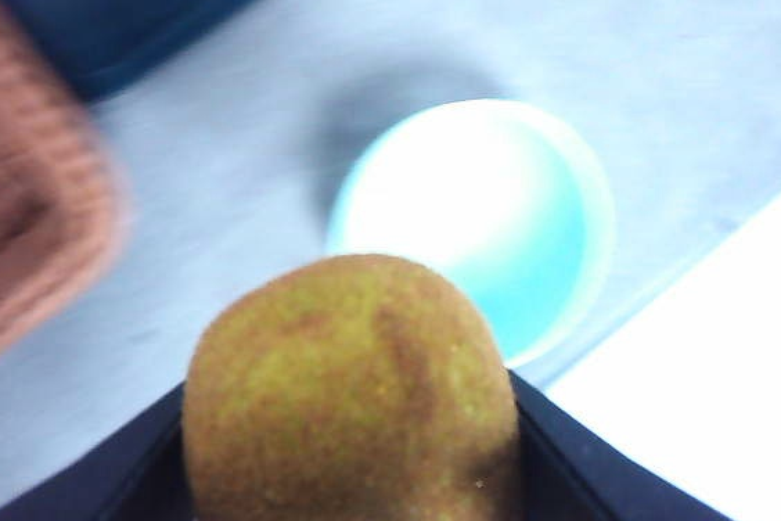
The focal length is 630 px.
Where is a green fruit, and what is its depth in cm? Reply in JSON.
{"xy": [351, 433], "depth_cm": 7.9}
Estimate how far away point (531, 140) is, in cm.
32.2
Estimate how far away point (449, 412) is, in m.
0.082
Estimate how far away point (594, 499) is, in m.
0.078
